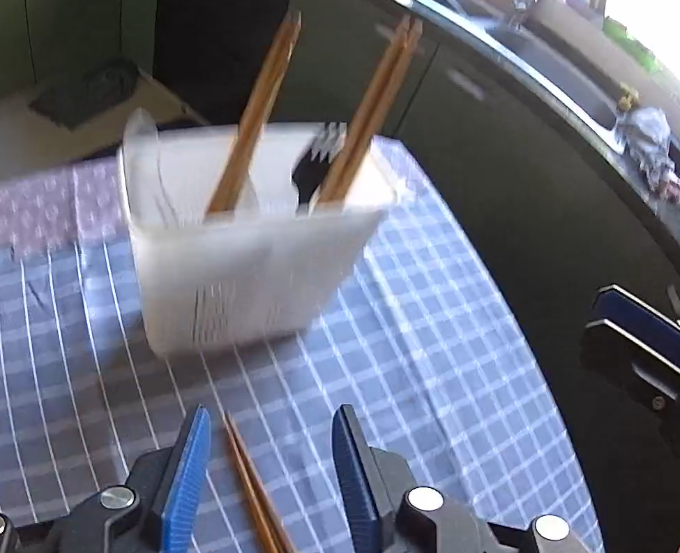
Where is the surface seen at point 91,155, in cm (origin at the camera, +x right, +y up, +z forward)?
(-83.5, 43.9, 125.6)

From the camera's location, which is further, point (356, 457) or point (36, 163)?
point (36, 163)

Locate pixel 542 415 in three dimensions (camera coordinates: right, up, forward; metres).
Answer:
(0.209, -0.133, 0.383)

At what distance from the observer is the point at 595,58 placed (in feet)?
3.144

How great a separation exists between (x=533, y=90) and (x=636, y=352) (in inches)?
27.29

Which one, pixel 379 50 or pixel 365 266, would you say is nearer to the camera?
pixel 365 266

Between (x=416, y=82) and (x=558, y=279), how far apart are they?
49.6cm

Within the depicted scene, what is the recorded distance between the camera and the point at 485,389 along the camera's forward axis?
0.376 m

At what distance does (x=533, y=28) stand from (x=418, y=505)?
1337mm

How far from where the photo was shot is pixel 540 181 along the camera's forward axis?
0.751m

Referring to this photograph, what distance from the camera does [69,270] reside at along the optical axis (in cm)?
30.3

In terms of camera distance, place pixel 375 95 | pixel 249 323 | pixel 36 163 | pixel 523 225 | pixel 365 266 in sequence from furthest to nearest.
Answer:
pixel 36 163 → pixel 523 225 → pixel 365 266 → pixel 249 323 → pixel 375 95

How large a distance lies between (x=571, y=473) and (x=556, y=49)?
1137 millimetres

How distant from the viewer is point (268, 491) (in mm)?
267

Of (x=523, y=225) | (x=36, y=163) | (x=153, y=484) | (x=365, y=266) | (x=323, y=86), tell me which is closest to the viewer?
(x=153, y=484)

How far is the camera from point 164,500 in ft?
0.233

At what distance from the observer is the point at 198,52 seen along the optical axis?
4.004 ft

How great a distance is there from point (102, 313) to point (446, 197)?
788mm

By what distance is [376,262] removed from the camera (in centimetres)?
41.3

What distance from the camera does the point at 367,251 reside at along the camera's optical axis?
0.417 metres

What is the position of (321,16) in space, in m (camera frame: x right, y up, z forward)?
(-0.019, 0.605, 0.869)

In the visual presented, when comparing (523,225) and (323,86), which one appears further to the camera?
(323,86)

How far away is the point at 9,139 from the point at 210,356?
60.35 inches
